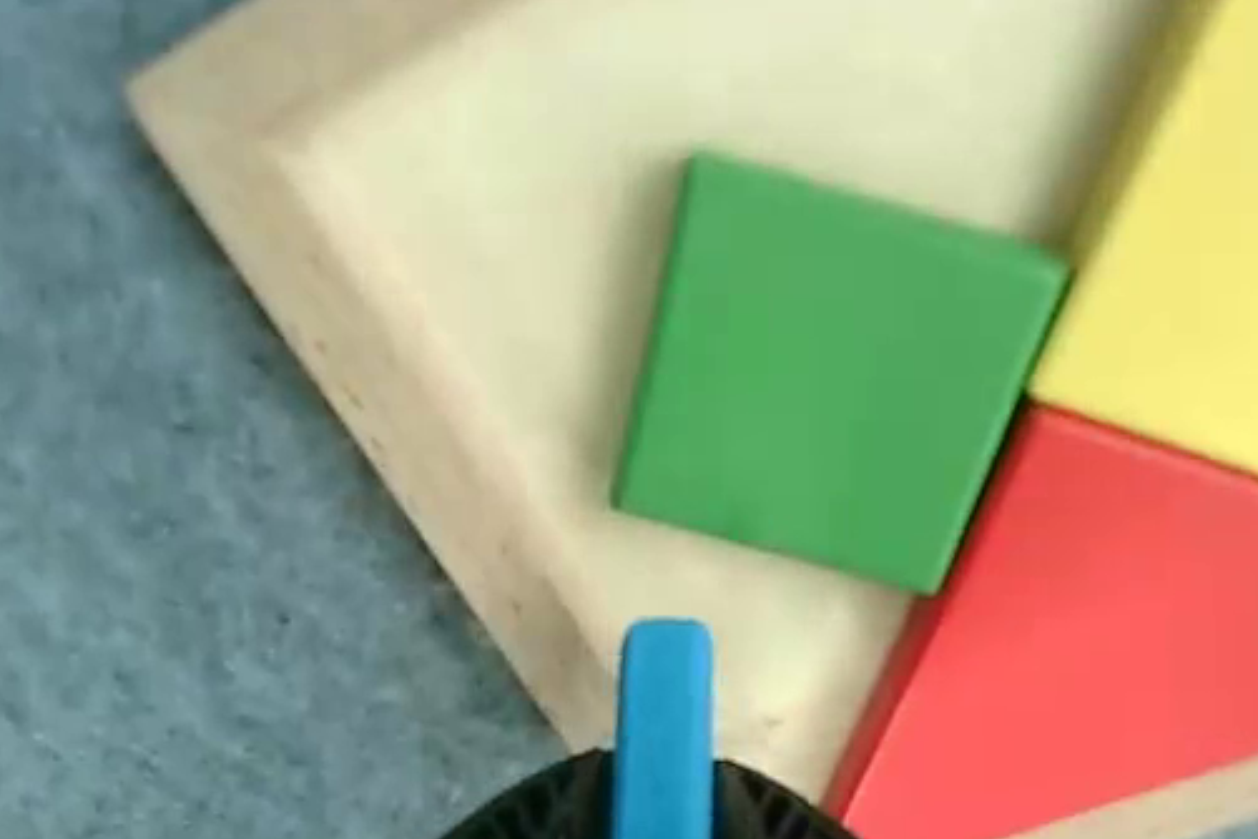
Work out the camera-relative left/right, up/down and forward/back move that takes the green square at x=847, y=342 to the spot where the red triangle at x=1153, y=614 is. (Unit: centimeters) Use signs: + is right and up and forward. 3.3, -2.5, 1.3
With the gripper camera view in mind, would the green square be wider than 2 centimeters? Yep.
